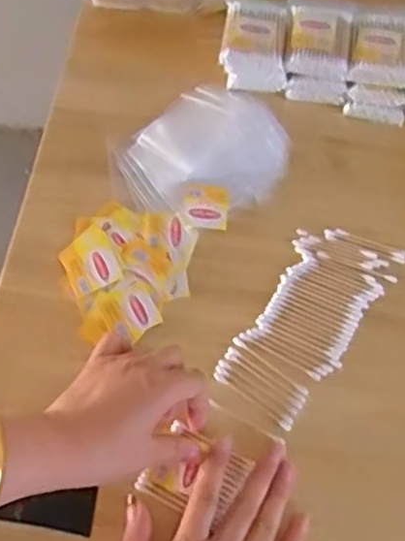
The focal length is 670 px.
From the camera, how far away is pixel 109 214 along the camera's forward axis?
612 mm

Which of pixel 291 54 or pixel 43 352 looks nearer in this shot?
pixel 43 352

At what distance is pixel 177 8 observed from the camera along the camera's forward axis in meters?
0.709

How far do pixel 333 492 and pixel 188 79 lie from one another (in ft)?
1.333

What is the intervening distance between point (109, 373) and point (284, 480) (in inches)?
5.93

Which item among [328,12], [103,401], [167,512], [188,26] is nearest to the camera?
[103,401]

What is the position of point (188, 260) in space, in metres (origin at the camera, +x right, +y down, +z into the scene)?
(-0.013, -0.009, 0.596)

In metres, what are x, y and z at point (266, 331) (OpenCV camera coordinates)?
(0.053, 0.050, 0.565)

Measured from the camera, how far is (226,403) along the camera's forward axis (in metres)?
0.536

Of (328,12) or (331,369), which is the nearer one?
(331,369)

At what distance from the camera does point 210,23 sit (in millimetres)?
706

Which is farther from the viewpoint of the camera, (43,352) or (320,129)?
(320,129)

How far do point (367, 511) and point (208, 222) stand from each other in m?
0.266

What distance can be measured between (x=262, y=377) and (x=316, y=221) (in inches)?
6.02

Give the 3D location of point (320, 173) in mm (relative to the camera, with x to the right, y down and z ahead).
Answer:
(110, -92, 631)

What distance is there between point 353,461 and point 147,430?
16.3 centimetres

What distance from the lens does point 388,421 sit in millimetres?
541

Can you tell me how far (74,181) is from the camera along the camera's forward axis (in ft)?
2.077

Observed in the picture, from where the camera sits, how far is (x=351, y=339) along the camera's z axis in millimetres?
563

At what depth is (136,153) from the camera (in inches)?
25.21

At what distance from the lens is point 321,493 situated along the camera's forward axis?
20.10 inches

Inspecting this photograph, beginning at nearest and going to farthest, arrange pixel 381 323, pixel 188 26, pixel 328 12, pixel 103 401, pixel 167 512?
1. pixel 103 401
2. pixel 167 512
3. pixel 381 323
4. pixel 328 12
5. pixel 188 26

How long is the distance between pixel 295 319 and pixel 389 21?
0.296 meters
